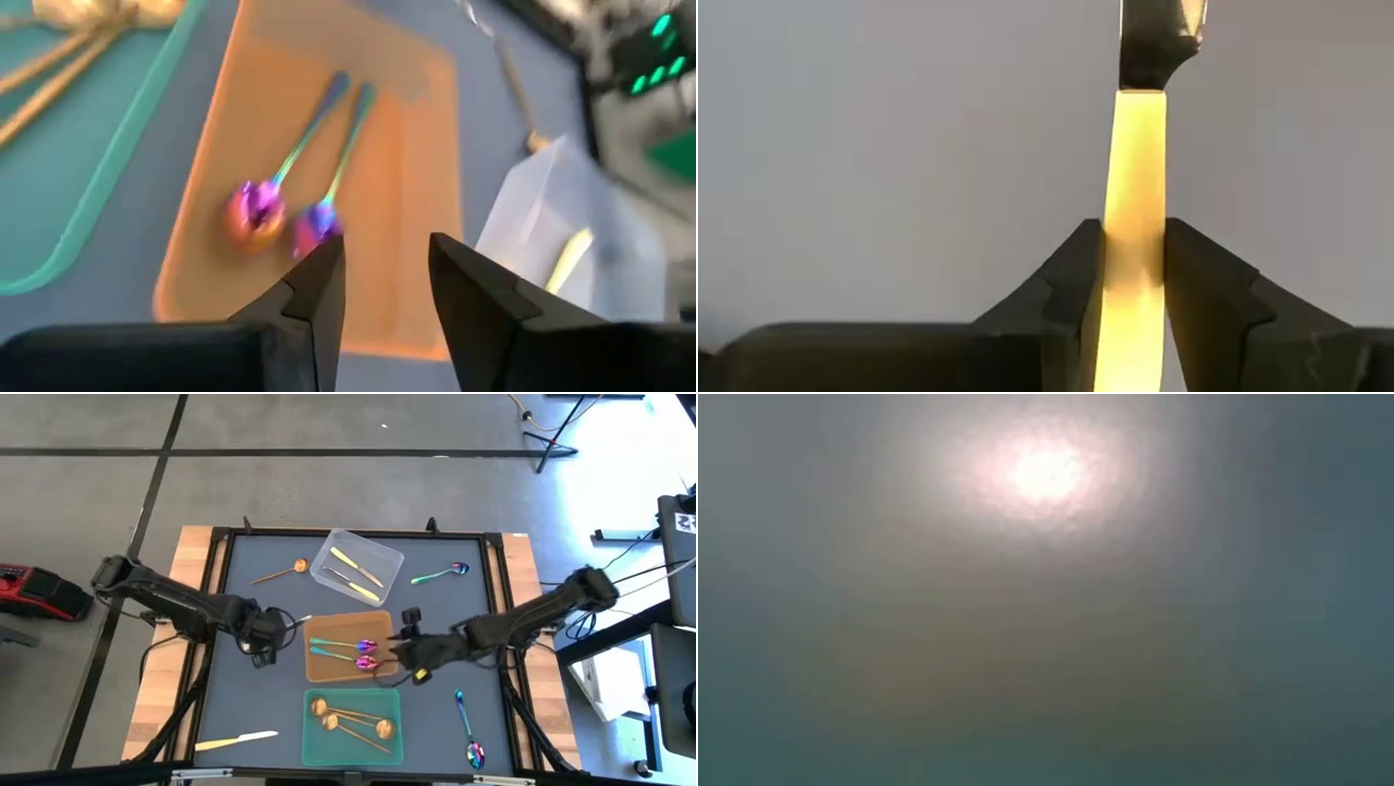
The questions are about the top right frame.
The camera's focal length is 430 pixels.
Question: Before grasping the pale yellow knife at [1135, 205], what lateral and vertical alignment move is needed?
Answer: Approximately 0.0 cm to the right and 1.2 cm up.

